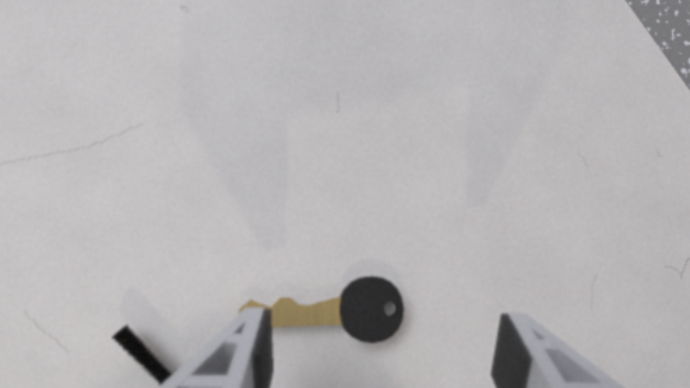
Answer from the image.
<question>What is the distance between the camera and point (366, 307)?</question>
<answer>13.0 centimetres</answer>
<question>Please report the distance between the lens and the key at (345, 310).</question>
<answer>12.9 centimetres</answer>
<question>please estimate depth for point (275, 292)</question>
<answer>13.0 centimetres</answer>
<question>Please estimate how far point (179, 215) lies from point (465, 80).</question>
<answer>9.5 centimetres</answer>
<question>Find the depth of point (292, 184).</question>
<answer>13.6 centimetres</answer>
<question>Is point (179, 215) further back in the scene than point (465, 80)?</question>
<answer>nope</answer>
